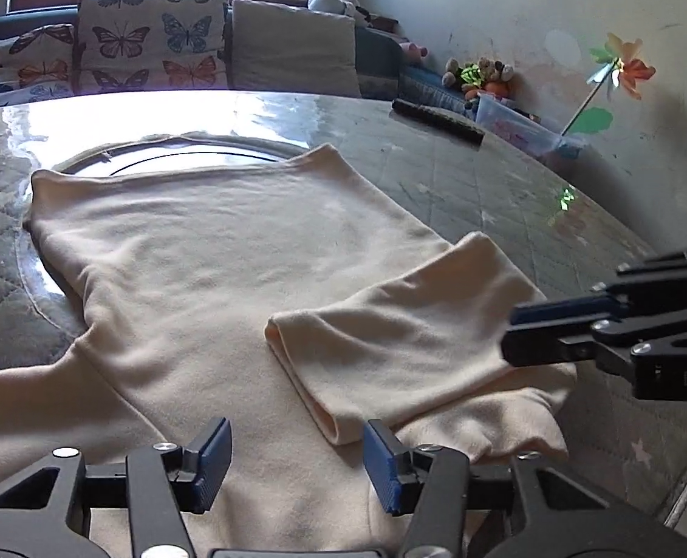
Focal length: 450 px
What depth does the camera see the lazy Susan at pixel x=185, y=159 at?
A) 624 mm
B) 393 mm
B

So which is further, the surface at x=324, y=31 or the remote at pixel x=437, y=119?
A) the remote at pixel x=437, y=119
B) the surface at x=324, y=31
B

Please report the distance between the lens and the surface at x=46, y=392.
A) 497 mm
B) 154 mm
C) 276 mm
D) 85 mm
B

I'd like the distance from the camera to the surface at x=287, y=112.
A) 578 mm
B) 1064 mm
A

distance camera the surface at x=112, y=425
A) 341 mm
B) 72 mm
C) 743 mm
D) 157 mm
D

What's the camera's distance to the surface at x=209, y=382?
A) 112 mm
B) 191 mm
B

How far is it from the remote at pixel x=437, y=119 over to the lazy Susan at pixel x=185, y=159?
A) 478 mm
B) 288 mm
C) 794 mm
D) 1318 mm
A

